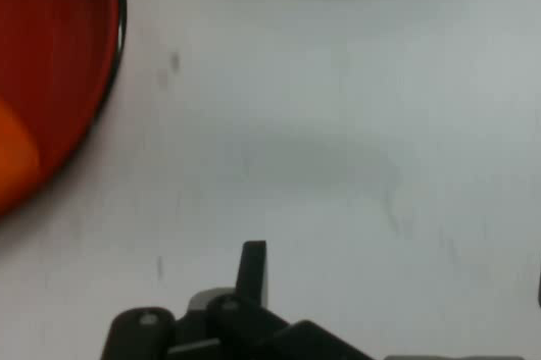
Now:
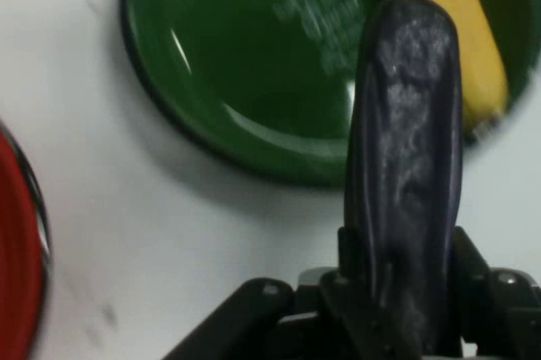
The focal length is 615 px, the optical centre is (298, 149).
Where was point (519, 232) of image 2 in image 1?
[522, 10]
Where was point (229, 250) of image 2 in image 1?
[266, 21]
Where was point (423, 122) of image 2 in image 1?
out of view
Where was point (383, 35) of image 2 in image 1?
out of view
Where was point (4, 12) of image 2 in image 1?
out of view
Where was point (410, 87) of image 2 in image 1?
out of view
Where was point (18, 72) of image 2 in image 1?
out of view
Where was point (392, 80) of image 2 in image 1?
out of view
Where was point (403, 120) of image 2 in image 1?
out of view
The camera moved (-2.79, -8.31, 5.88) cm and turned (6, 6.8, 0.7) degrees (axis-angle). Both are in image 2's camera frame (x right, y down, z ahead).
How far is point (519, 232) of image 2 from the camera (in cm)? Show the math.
Match in image 1: (522, 10)
Lens distortion: small
Corrected for the turn = (522, 10) rotated by (-6, -6.8, -0.7) degrees = (438, 78)
Disparity in y = 78 - 232 = -154 px
Pixels from centre = 78 - 149 = -71 px
Depth = (focal length · move down - pixels from centre · move ahead) / disparity = (615 · (-8.31) - (-71) · 5.88) / (-154) = (-5110.65 - (-417.48)) / (-154) = -4693.17 / (-154) = 30.5 cm
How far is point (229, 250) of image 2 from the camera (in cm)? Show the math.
Match in image 1: (266, 21)
Lens distortion: small
Corrected for the turn = (266, 21) rotated by (-6, -6.8, -0.7) degrees = (192, 87)
Disparity in y = 87 - 250 = -163 px
Pixels from centre = 87 - 149 = -62 px
Depth = (focal length · move down - pixels from centre · move ahead) / disparity = (615 · (-8.31) - (-62) · 5.88) / (-163) = (-5110.65 - (-364.56)) / (-163) = -4746.09 / (-163) = 29.1 cm
